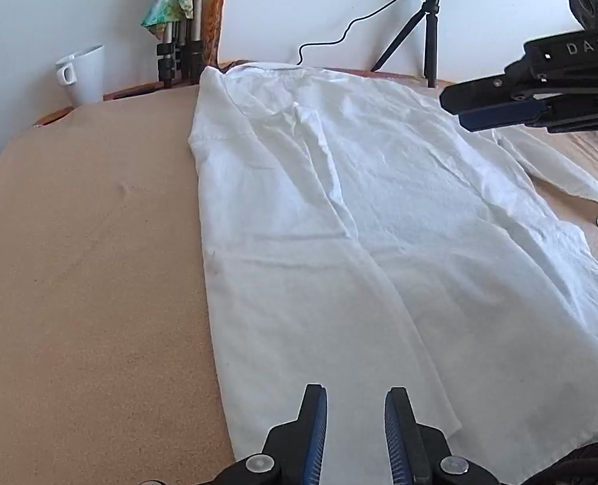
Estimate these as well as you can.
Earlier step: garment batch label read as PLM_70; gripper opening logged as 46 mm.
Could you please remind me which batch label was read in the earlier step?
The batch label read earlier was PLM_70.
What's the camera's distance to point (544, 428), in millimetres? Number only.
130
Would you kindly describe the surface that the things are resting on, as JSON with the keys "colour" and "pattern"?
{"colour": "tan", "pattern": "plain"}
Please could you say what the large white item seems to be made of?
It seems to be made of a soft woven fabric, perhaps cotton or linen.
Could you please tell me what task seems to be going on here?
The robot seems to be handling or folding a piece of clothing that is laid out flat.
What's the distance between the beige-covered table at pixel (51, 275) and the white mug at pixel (83, 72), in millimetres? Number only.
397
